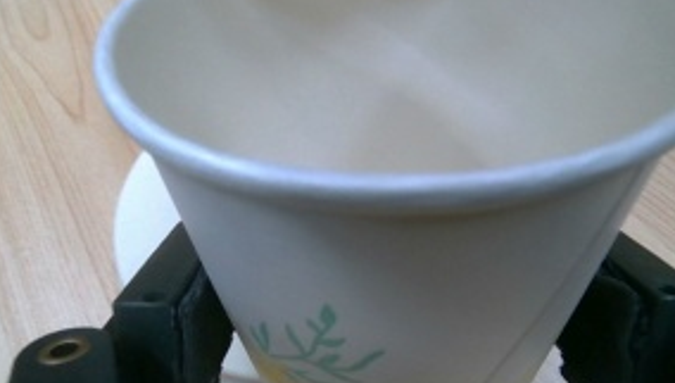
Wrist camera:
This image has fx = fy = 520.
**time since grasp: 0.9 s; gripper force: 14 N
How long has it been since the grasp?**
It has been 0.9 s since the grasp.

**Work out how far the spot at (341, 289) is from the camera's viewpoint. Use mm. Number only.**
48

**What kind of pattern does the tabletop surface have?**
Woodgrain

**Is it the spot at (17, 189) or the white paper cup at (412, 274) that's farther from the camera?**
spot at (17, 189)

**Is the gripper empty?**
No, it isn't.

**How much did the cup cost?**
Can't tell from the photo.

